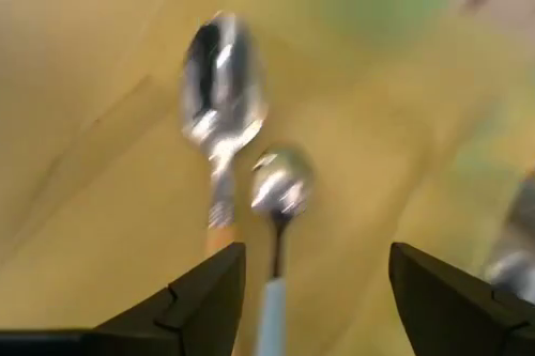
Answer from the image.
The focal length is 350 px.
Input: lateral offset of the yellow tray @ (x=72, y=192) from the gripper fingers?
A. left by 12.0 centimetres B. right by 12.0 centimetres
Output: A.
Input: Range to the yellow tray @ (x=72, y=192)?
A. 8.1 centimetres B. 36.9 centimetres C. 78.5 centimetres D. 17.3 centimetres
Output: D.
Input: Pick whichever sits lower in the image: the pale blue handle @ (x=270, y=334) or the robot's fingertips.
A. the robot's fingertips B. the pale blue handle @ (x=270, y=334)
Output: B.
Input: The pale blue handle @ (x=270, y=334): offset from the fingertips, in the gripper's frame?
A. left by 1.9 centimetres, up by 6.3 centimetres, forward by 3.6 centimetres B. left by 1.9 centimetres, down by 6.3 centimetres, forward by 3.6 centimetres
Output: B.
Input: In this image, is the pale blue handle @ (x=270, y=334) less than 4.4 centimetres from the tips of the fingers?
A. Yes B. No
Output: B.
